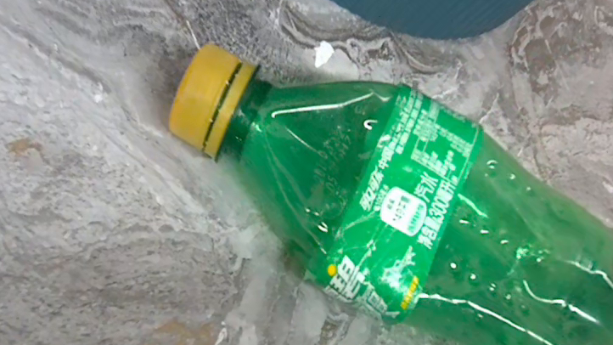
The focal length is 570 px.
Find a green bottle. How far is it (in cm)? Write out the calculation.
Pixel: (410, 215)
Edge pixels: (353, 302), (458, 116)
Size in the image = sqrt((458 - 353)^2 + (302 - 116)^2) = 214 px
True size ≈ 6.3 cm
Distance = focal length * true size / size in the image = 570 * 6.3 / 214 = 16.8 cm
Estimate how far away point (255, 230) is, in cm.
19.3
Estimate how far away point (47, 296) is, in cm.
16.1
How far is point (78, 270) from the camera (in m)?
0.166
